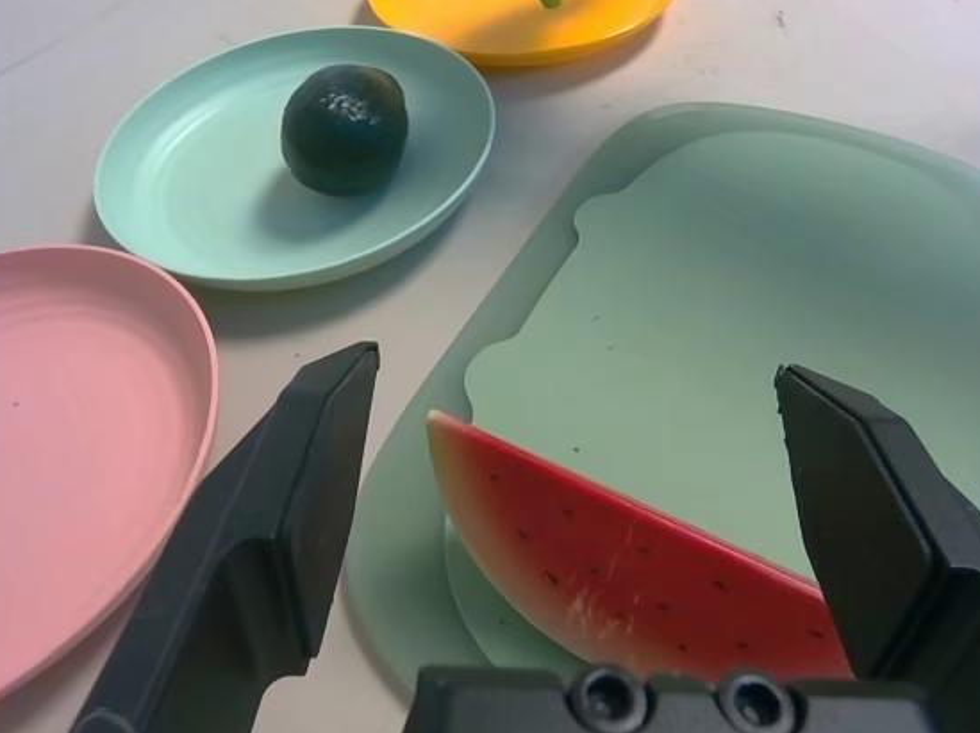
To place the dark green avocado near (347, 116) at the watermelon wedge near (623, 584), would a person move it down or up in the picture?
Down.
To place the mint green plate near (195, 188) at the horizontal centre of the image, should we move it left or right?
Right.
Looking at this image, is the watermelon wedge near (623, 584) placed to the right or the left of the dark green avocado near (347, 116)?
Right.
